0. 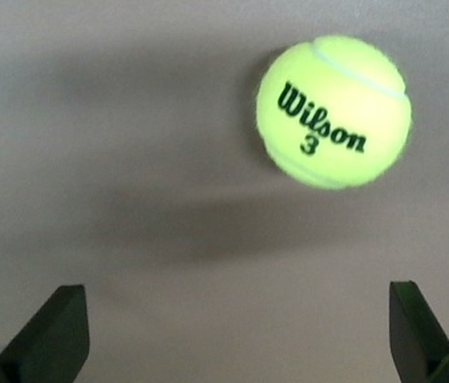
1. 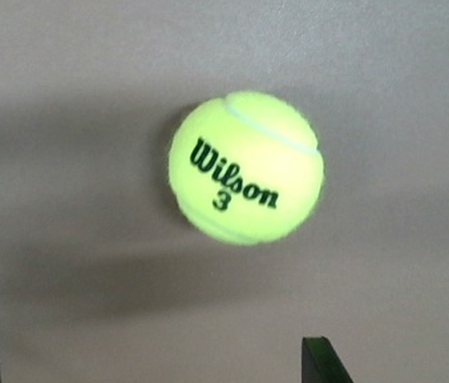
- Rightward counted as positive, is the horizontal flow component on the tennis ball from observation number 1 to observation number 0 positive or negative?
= positive
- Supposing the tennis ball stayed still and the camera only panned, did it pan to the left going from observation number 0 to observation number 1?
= no
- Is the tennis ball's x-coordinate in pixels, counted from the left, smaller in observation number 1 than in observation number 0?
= yes
